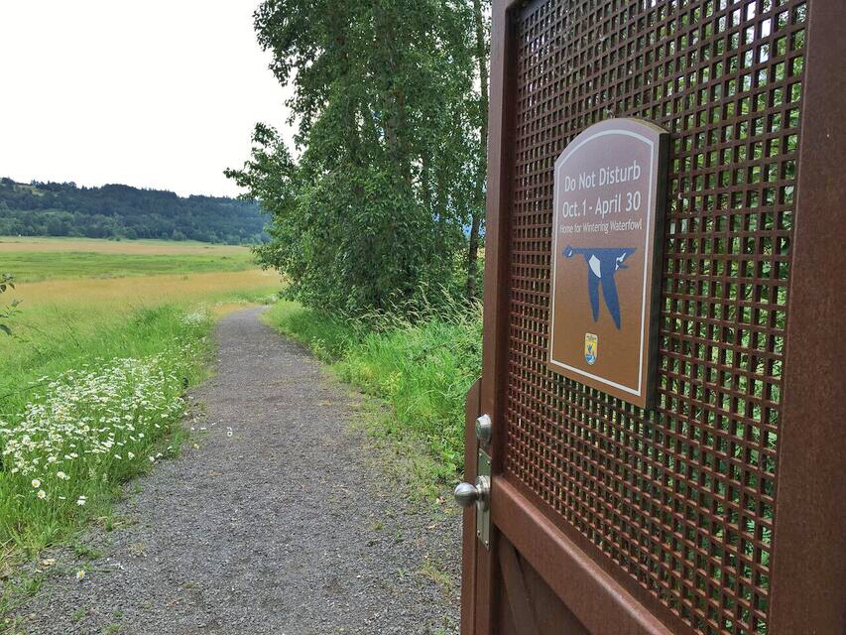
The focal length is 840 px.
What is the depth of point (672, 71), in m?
1.154
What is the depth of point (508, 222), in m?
1.664
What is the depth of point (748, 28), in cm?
103.8
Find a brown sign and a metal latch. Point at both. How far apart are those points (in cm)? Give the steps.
Brown sign: at (609, 258), depth ≈ 127.1 cm
Metal latch: at (480, 484), depth ≈ 182.2 cm
Offset in the image plane ≈ 47.9 cm
Depth offset = 182.2 − 127.1 = 55.1 cm
Distance = √(offset in the image plane² + depth offset²) = √(47.9² + 55.1²) = 73.0 cm
